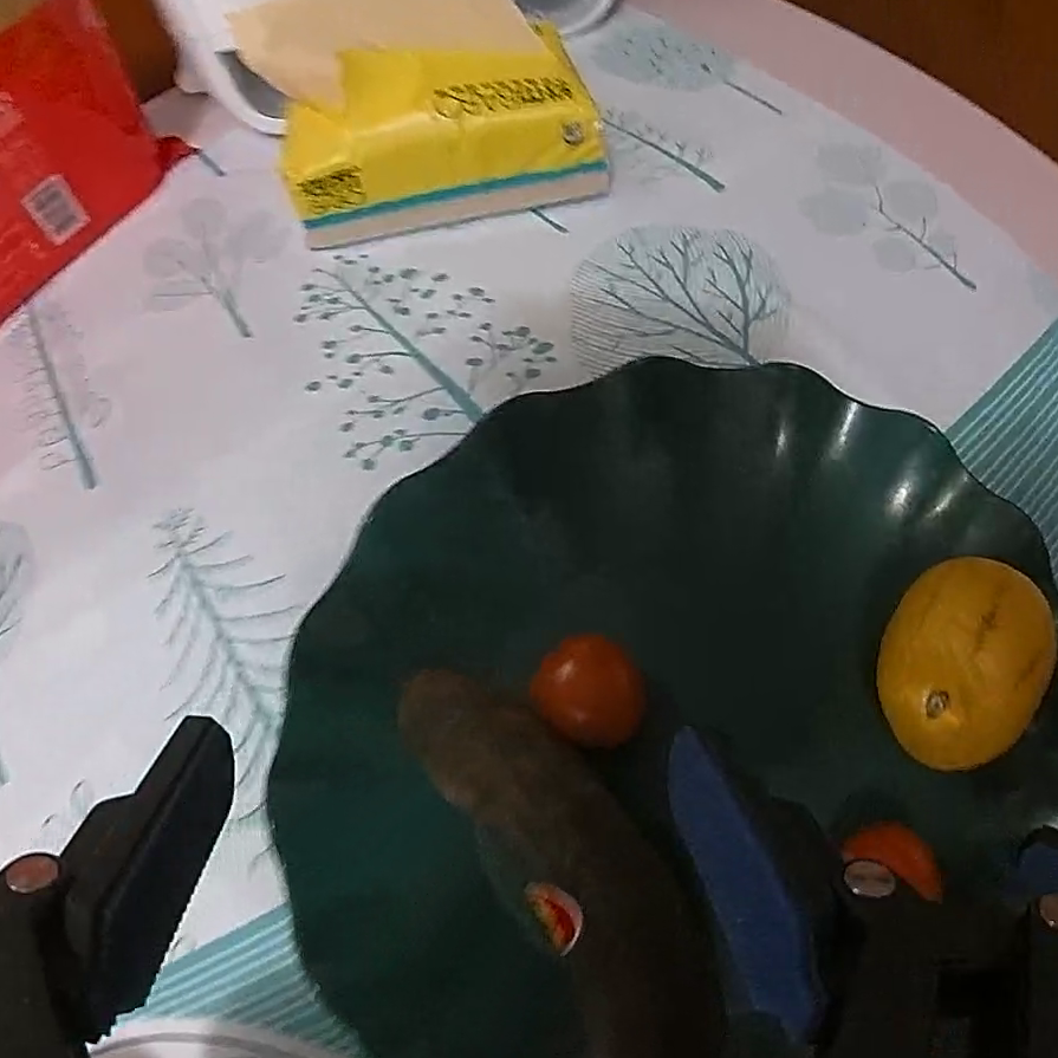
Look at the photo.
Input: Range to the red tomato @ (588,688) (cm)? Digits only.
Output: 17.4
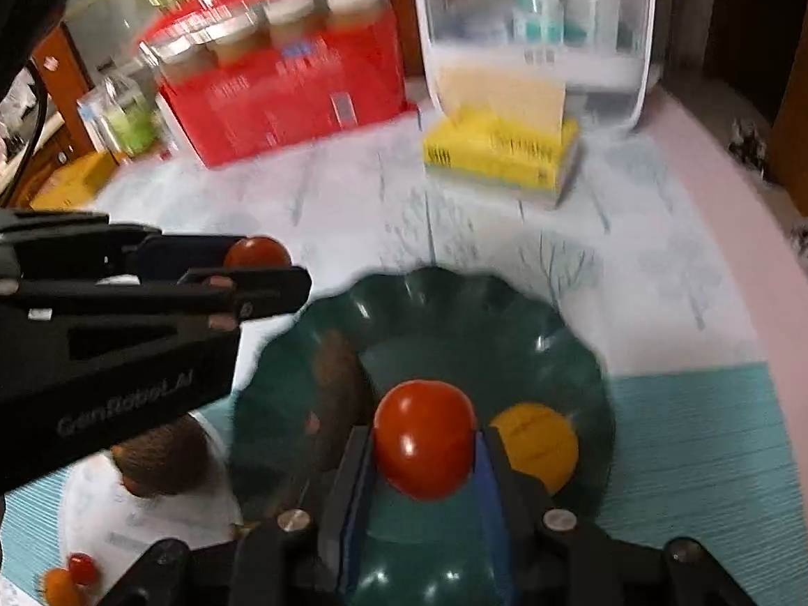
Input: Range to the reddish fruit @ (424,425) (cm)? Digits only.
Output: 10.9
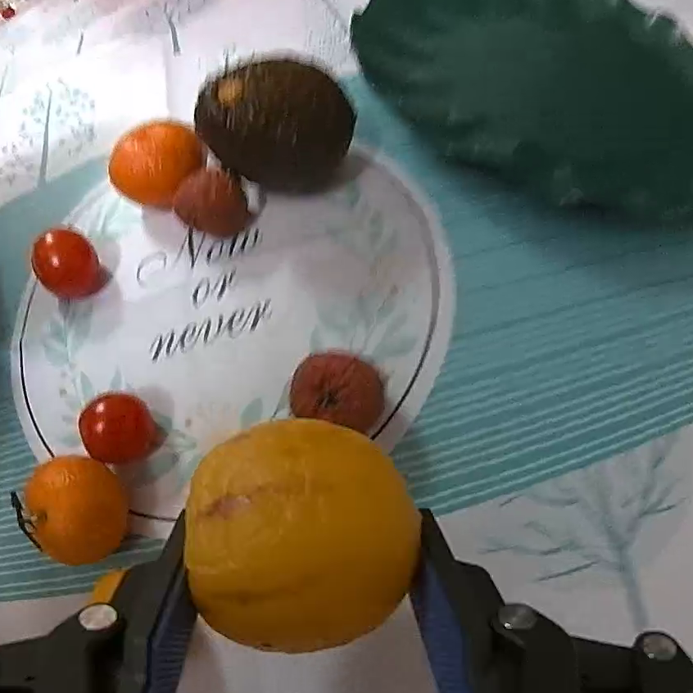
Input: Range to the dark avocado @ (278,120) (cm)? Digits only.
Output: 16.0
